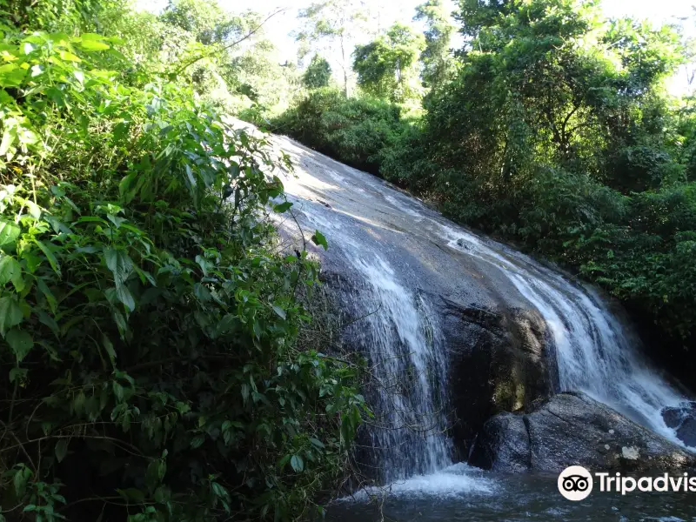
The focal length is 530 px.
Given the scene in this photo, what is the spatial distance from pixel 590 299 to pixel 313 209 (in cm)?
553

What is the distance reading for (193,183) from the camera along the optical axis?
107 inches

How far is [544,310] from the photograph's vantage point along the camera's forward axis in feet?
26.4

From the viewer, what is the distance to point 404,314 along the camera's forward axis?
632 centimetres

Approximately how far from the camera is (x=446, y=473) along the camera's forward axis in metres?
5.74

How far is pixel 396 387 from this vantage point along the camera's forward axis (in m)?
5.57

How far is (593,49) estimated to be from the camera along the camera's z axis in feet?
41.5

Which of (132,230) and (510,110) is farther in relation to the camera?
(510,110)

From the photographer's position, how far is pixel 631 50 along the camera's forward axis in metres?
12.9

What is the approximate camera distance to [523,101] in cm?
1287

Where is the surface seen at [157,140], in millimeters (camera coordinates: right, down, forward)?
(-1056, -670, 2961)

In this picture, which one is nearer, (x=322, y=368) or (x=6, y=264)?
(x=6, y=264)

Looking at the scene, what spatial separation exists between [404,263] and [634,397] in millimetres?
4543

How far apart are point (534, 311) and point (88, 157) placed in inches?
252

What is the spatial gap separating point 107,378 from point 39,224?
0.77 meters

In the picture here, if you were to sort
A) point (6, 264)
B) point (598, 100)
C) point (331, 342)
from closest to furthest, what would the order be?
point (6, 264)
point (331, 342)
point (598, 100)

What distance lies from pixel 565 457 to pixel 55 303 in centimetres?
577

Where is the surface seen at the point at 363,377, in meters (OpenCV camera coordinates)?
(0.13, 1.01, 4.60)

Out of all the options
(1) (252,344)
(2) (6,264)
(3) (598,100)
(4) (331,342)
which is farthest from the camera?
(3) (598,100)

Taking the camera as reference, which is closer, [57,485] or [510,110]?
[57,485]

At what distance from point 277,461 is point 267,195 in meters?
1.60

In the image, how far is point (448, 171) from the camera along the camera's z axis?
45.1 feet

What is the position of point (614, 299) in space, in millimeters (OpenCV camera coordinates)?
(5168, 751, 10077)
